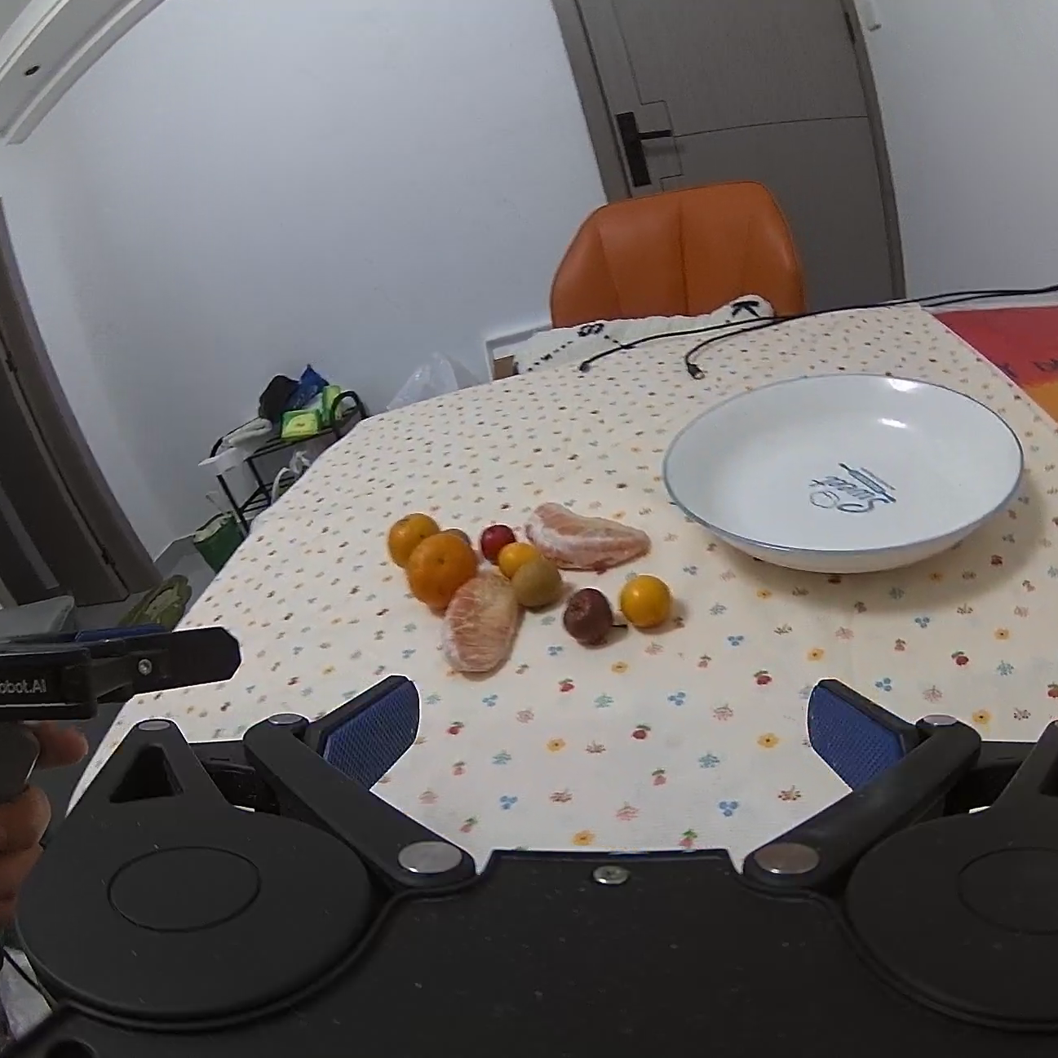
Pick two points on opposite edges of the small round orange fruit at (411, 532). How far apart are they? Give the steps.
True span ≈ 3.6 cm
Opposite edges: (390, 555), (427, 515)
Apparent span = √((427 - 390)² + (555 - 515)²) = 54 px
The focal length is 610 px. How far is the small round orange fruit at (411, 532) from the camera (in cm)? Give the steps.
Distance from the camera = focal length × true span / apparent span = 610 × 3.6 / 54 = 40.7 cm
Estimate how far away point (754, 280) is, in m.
0.929
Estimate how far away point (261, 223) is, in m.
1.657
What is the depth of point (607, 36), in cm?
132.8
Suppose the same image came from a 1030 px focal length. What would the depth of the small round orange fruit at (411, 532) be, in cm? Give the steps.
Distance from the camera = focal length × true span / apparent span = 1030 × 3.6 / 54 = 68.7 cm
